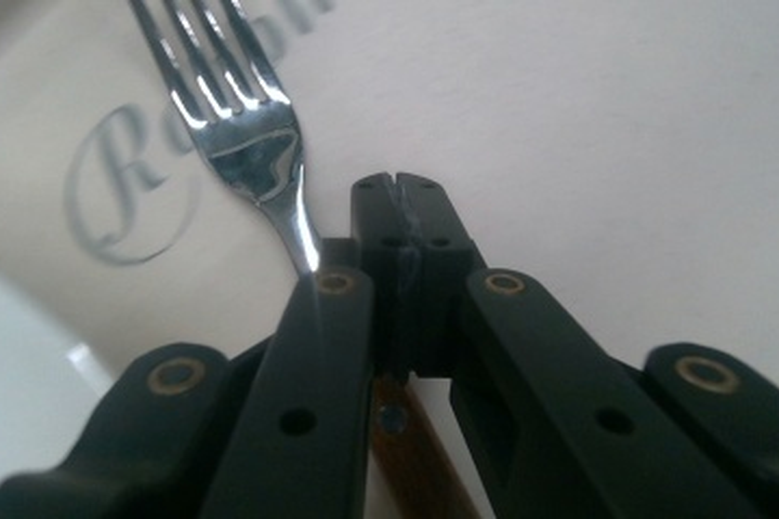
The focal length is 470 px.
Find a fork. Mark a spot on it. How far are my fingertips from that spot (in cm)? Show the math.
Where the fingertips would meet: at (382, 239), depth ≈ 10.8 cm
Fork: at (239, 120), depth ≈ 11.2 cm
Ahead = object depth - fingertip depth = 11.2 - 10.8 = 0.4 cm
Right of the fingertips ≈ -3.4 cm
Down from the fingertips ≈ -2.9 cm
Distance = √(ahead² + right² + down²) = √(0.4² + (-3.4)² + (-2.9)²) = 4.5 cm
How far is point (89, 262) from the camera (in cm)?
10.5
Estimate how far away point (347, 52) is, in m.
0.114
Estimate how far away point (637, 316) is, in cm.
11.2
